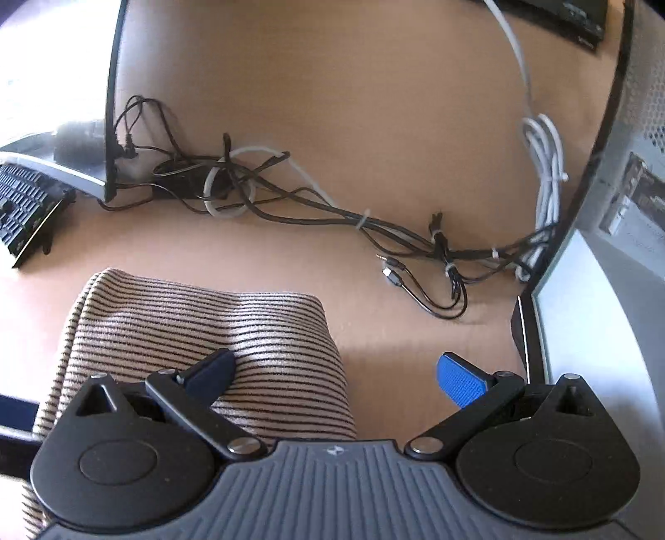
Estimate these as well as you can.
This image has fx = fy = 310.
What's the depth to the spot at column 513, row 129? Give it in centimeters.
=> 25.2 cm
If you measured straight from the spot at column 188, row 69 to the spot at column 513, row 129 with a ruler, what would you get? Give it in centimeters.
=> 41.3 cm
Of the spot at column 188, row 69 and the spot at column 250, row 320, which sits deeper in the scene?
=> the spot at column 188, row 69
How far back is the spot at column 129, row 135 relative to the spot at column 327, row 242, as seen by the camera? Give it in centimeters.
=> 9.4 cm
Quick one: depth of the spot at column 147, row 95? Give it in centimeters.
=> 37.5 cm
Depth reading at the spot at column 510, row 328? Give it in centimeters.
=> 27.1 cm
